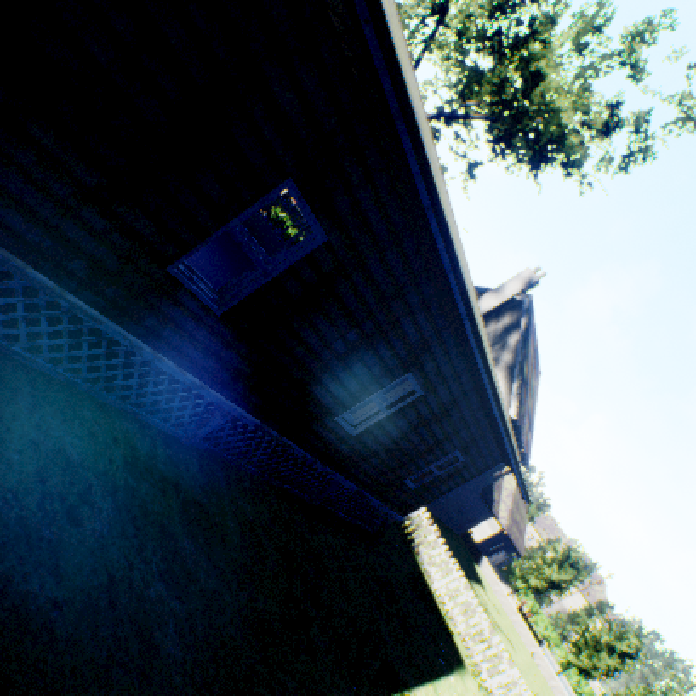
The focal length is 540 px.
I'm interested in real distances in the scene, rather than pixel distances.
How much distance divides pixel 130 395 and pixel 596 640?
48.6 metres

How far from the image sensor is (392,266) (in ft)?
24.2

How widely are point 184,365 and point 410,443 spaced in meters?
6.74

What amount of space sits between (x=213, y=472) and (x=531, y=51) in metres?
29.4

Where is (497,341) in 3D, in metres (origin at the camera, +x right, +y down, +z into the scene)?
(8.01, -0.18, 31.11)

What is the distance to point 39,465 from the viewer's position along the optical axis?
5002mm

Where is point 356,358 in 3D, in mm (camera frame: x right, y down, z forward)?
(99, 202, 8670)

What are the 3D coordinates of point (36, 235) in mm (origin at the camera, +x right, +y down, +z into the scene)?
(-2822, -1003, 4731)

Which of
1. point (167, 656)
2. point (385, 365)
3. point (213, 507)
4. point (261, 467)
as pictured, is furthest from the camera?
point (261, 467)

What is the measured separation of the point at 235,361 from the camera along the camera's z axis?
24.1 feet

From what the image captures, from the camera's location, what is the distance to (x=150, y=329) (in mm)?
6199

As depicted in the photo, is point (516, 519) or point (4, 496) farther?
point (516, 519)

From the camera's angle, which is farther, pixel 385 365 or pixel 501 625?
pixel 501 625

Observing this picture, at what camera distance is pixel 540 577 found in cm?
4532

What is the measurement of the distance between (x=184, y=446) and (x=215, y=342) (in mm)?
2280

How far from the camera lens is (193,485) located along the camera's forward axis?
7.72 metres

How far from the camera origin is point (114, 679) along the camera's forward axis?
4.27m

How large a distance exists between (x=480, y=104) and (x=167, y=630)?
110 ft

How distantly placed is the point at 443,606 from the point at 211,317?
1811 cm

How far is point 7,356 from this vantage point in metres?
5.55

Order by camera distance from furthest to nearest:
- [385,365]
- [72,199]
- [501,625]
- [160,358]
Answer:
1. [501,625]
2. [385,365]
3. [160,358]
4. [72,199]

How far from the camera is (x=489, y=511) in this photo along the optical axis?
42.3 meters

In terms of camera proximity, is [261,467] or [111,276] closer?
[111,276]
